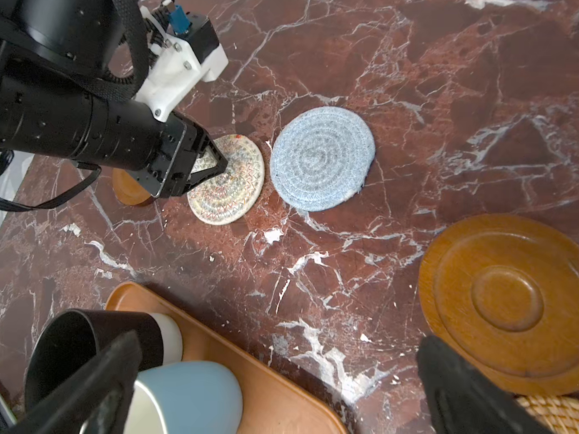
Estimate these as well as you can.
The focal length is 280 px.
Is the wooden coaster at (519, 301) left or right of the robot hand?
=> Easy: right.
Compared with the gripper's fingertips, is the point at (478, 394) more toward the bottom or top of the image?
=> The point at (478, 394) is closer to the bottom edge than the gripper's fingertips.
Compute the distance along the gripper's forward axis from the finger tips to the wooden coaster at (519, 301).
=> Approximately 7.7 cm.
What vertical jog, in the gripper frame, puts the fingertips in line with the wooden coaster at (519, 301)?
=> The gripper should go 6.7 cm down.
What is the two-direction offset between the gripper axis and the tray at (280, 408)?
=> Move 0.8 cm right and 18.2 cm down.
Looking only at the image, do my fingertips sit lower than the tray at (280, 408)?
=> No.
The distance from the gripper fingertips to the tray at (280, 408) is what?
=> I estimate 19.7 cm.
